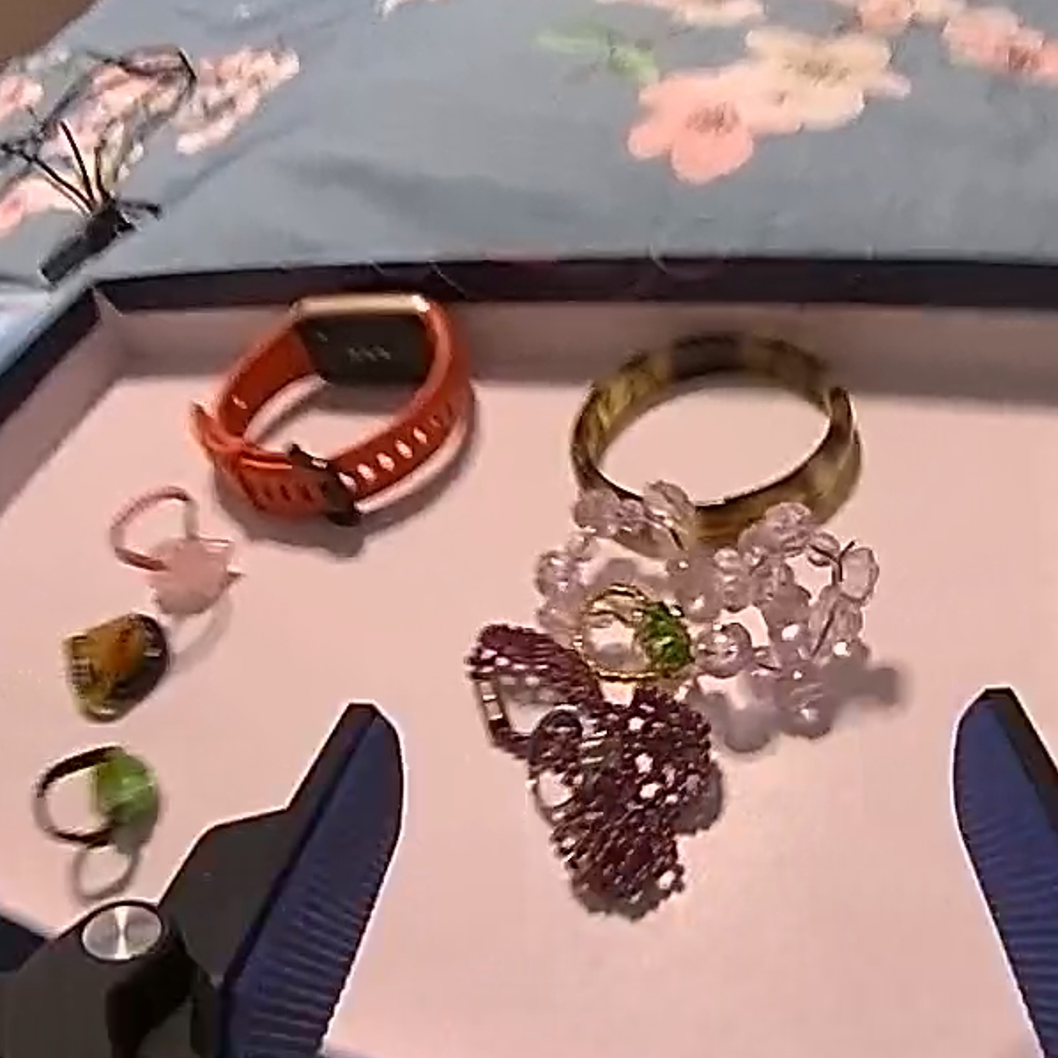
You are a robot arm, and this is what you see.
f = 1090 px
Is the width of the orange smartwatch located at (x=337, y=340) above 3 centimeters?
Yes.
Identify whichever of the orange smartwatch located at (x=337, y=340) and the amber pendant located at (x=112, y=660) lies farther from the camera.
The orange smartwatch.
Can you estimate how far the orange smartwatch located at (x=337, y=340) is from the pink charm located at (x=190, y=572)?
7.5 centimeters.
